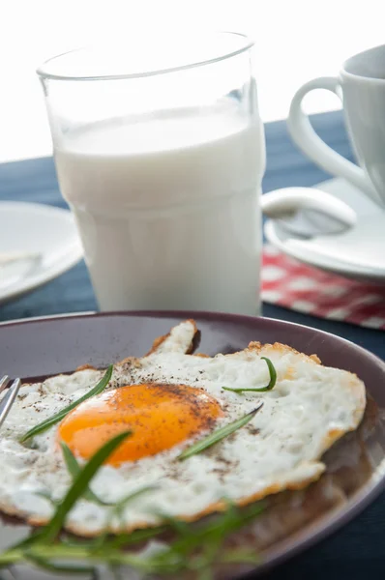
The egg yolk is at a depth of 370 millimeters.
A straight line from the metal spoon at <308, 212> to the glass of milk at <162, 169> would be 74 millimeters long.
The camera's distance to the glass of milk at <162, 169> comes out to 455 millimeters.
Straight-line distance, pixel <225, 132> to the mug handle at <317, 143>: 73 millimeters.
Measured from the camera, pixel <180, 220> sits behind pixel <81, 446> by 98 millimeters.
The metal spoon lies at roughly 502 millimeters from the camera.
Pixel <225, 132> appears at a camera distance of 459 millimeters.
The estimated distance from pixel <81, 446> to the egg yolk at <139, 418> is 18 millimeters.
